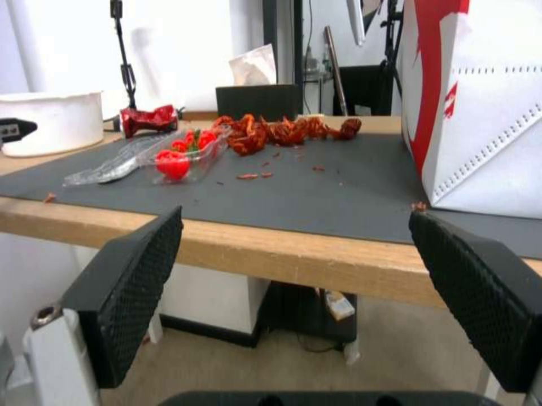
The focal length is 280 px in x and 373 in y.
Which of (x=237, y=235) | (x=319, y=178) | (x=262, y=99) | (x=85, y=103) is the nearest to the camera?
(x=237, y=235)

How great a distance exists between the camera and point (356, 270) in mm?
223

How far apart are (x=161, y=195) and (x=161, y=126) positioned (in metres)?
0.40

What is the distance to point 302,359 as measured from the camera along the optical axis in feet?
3.77

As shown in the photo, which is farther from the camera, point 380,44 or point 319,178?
point 380,44

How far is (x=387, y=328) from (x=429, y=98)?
45.05 inches

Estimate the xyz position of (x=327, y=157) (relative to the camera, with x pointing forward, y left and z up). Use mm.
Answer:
(469, -96, 60)

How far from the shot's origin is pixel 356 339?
1.16 meters

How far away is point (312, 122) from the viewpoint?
0.58 m

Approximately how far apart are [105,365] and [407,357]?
130.0 centimetres

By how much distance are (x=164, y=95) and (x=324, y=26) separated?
6.997 feet

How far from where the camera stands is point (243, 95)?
80.0cm

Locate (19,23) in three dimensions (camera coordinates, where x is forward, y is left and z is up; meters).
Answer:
(1.096, 1.003, 0.540)

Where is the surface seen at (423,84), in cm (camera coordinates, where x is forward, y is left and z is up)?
(31.7, -17.8, 10.5)

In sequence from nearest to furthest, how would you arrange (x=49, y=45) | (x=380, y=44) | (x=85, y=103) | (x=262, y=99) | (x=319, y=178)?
(x=319, y=178), (x=85, y=103), (x=262, y=99), (x=49, y=45), (x=380, y=44)

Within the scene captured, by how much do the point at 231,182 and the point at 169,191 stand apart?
3.27 inches

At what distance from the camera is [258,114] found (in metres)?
0.81

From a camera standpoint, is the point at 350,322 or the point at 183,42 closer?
the point at 183,42

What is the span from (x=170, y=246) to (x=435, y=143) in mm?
276

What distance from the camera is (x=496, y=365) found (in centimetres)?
7.7

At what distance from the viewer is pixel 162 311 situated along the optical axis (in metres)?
1.32

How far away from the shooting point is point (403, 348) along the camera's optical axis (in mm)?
1165

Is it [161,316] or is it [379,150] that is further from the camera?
[161,316]
